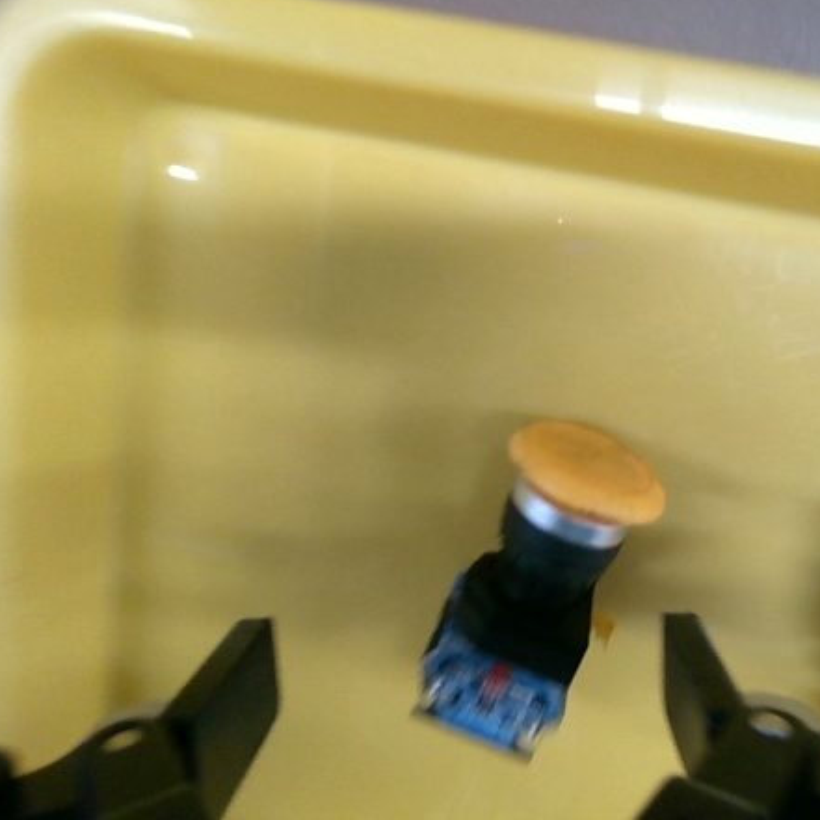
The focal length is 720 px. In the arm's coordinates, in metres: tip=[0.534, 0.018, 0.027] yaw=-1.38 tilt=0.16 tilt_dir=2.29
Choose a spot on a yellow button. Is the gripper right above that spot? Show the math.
Yellow button: at (542, 607)
Spot straight below the gripper: (474, 627)
Offset right in the image ~ 0.015 m
Offset up in the image ~ 0.004 m
Image right, in the arm's axes = (cos(yaw), sin(yaw)) = (cos(-1.38), sin(-1.38)) = (0.190, -0.982)
Image up, in the arm's axes = (-sin(yaw), cos(yaw)) = (0.982, 0.190)
Move = offset right * image right + offset up * image up = 0.015 * (0.190, -0.982) + 0.004 * (0.982, 0.190) = (0.007, -0.014) m
New position = tip + move = (0.534, 0.018) + (0.007, -0.014) = (0.541, 0.004) m
Length of the move = sqrt(0.007**2 + (-0.014)**2) = 0.016 m
Lined up (within 0.02 m)? 0.016 < 0.02, so yes
